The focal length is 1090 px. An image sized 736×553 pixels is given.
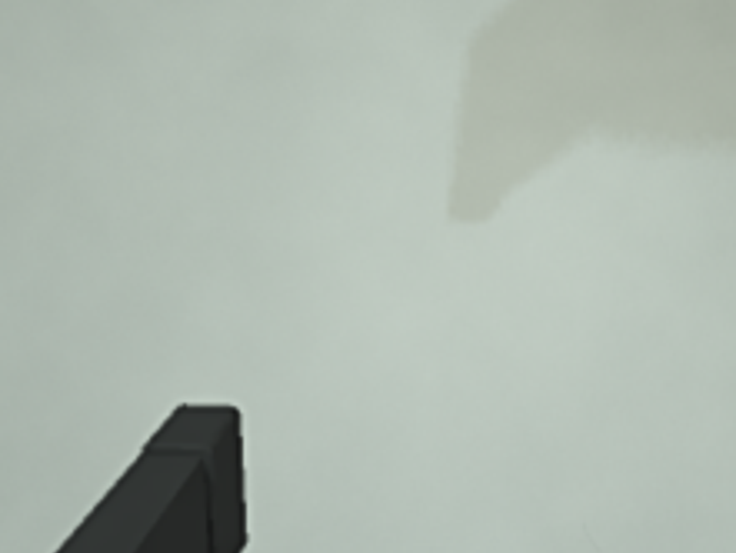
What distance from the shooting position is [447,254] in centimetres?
26.2

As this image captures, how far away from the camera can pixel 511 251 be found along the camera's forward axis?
25.9cm

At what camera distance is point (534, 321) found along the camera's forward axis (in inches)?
10.00

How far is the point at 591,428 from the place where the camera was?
24.6 centimetres

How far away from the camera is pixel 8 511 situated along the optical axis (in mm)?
274

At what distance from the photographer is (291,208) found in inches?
10.77
